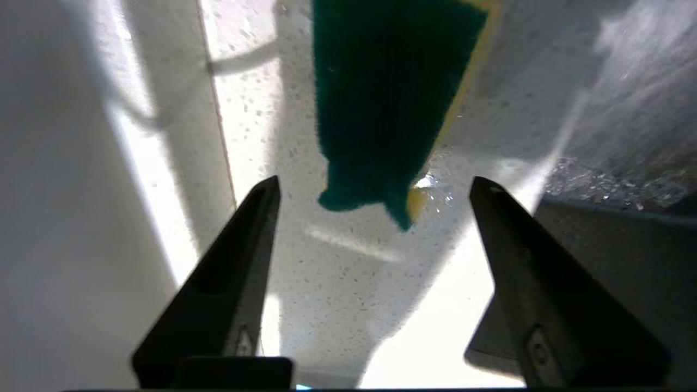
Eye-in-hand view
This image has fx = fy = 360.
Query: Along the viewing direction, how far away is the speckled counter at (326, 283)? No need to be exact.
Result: 9 in
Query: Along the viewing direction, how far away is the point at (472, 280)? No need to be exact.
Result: 8 in
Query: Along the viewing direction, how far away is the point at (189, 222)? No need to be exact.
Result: 6 in
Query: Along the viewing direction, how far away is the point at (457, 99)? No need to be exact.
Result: 5 in
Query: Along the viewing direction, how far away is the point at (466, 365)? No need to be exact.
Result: 10 in
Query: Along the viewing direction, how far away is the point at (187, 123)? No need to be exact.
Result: 5 in
